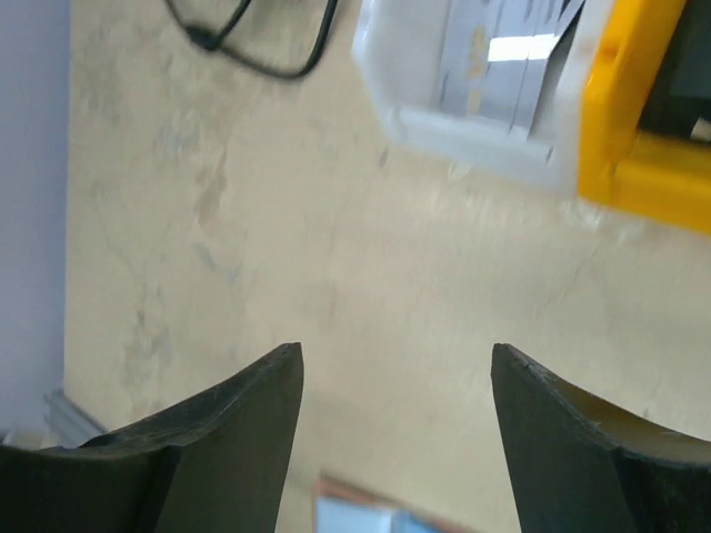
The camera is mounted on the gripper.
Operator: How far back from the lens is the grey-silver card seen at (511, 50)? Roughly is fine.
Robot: 25 cm
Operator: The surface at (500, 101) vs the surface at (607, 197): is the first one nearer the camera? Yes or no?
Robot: no
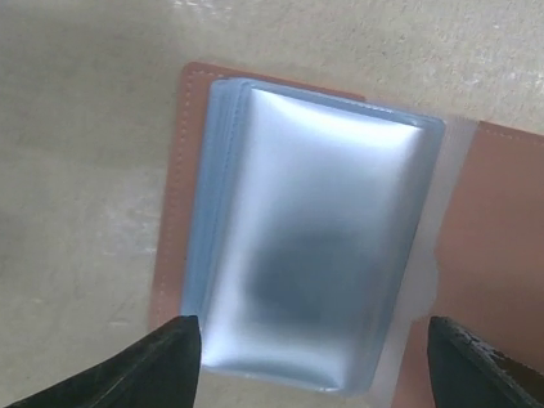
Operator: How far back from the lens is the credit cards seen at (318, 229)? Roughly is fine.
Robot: 17 cm
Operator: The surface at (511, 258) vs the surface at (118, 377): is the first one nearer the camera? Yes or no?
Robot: no
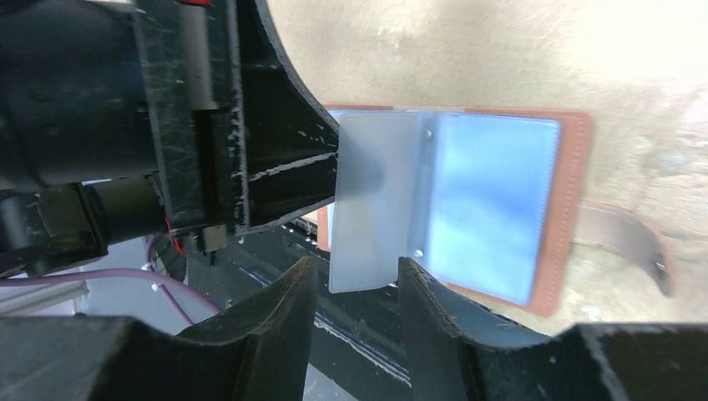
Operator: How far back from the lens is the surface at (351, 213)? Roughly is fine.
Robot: 18 cm
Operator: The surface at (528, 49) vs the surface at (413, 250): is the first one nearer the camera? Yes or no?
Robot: yes
